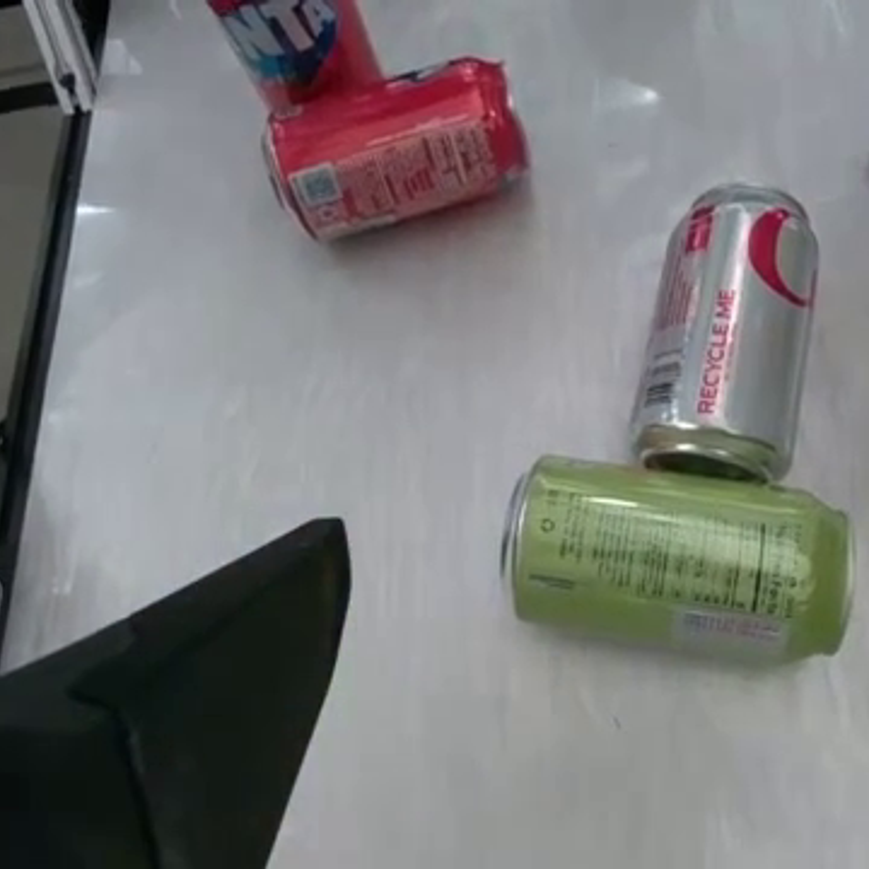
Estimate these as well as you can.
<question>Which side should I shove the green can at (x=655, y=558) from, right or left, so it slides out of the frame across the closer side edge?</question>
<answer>left</answer>
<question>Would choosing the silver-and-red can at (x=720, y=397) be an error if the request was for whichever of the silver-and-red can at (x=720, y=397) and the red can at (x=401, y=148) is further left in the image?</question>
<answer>yes</answer>
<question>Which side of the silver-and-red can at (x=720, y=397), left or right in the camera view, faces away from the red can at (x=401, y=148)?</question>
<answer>right</answer>
